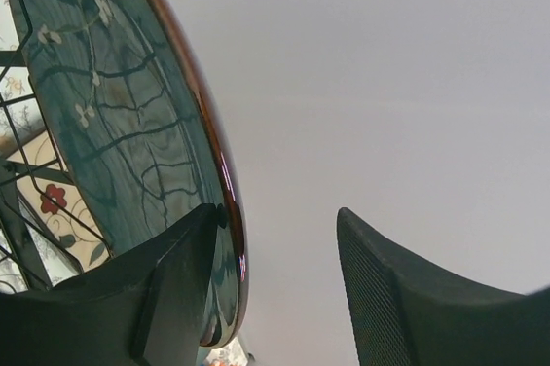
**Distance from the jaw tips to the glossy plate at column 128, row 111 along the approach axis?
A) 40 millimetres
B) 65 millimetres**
A) 40 millimetres

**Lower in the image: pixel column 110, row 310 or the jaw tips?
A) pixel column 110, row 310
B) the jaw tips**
A) pixel column 110, row 310

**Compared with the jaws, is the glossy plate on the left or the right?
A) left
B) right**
A) left

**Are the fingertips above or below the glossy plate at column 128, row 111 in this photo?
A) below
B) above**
A) below

